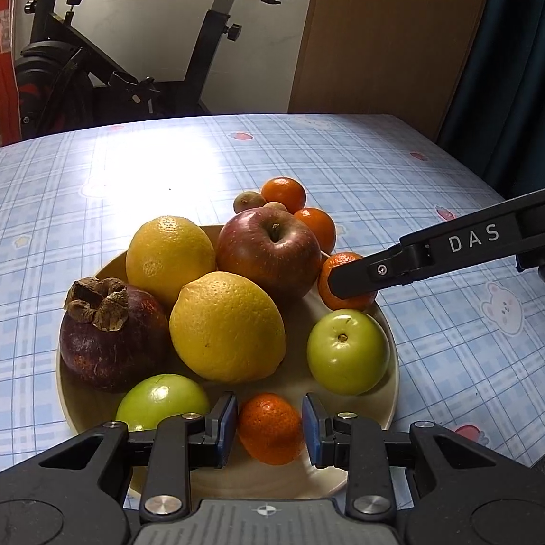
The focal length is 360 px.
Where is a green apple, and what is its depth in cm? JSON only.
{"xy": [346, 346], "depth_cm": 18.0}
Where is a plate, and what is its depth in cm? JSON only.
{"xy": [244, 477], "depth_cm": 15.5}
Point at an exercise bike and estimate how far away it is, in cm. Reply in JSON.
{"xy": [60, 98], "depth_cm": 81.5}
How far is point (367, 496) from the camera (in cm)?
6.2
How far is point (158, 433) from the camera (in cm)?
8.8
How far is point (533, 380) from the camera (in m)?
0.227
